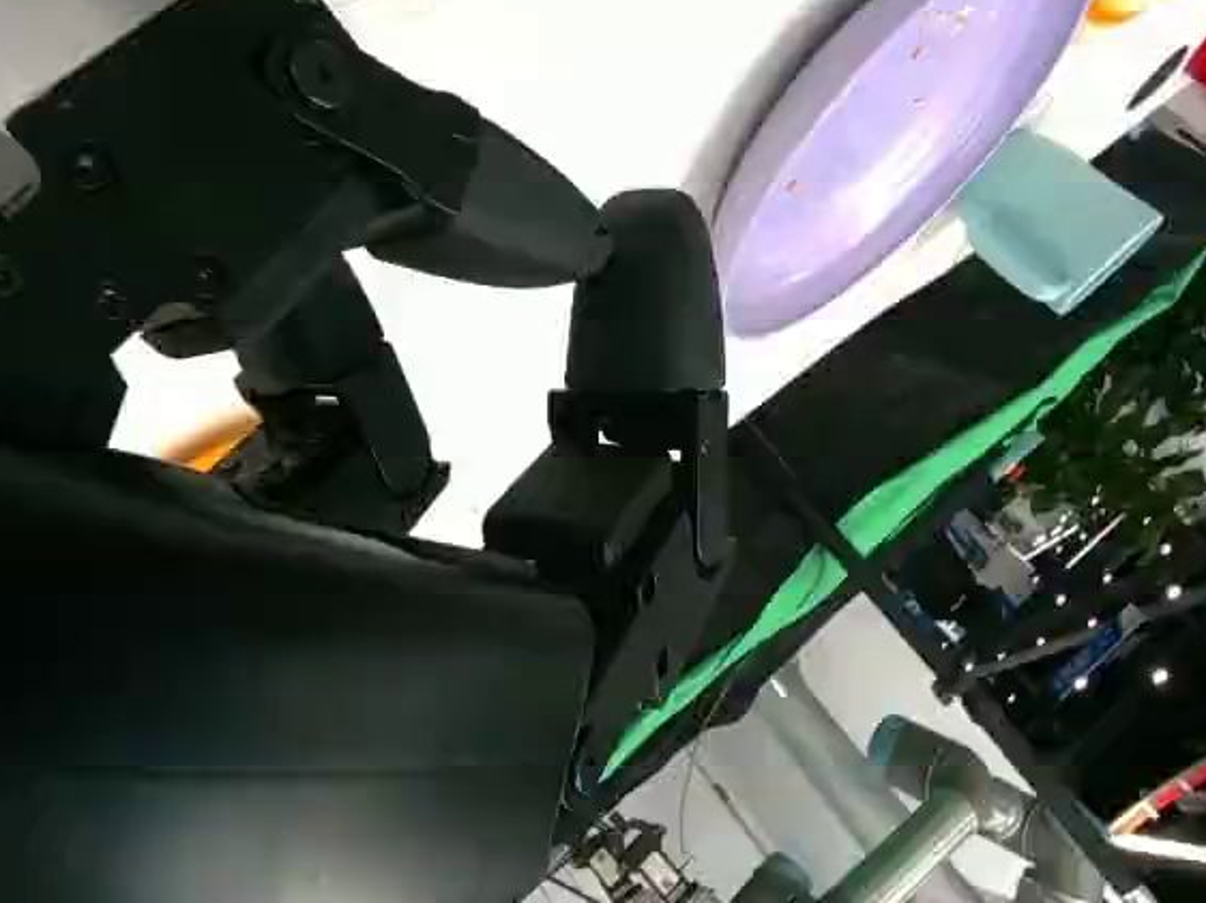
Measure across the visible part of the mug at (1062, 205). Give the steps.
Real size ≈ 8.0 cm
Edges: (1002, 275), (1095, 168)
Size in the image = √((1095 - 1002)² + (275 - 168)²) = 142 px
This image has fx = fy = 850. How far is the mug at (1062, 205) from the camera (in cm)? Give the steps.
Distance = focal length × real size / size in the image = 850 × 8.0 / 142 = 47.9 cm
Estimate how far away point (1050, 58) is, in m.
0.360
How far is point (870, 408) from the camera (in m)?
0.934
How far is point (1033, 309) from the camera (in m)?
0.962
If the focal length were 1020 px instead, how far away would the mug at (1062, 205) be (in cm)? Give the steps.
Distance = focal length × real size / size in the image = 1020 × 8.0 / 142 = 57.5 cm
